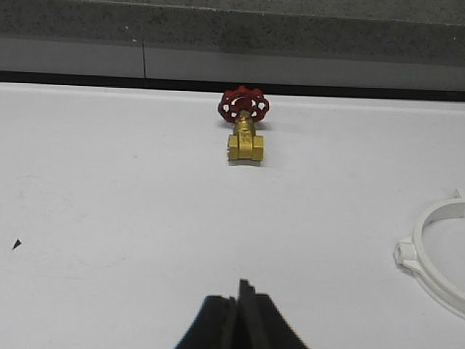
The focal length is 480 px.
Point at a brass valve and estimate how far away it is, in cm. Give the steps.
Location: (244, 106)
Opposite edges: (241, 160), (244, 87)
Size in the image = sqrt((244 - 241)**2 + (160 - 87)**2) = 73 px
Real size ~ 7.4 cm
Depth = focal length * real size / size in the image = 480 * 7.4 / 73 = 48.7 cm
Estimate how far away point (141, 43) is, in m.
0.51
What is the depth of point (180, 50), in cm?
51.9
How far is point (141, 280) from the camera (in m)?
0.38
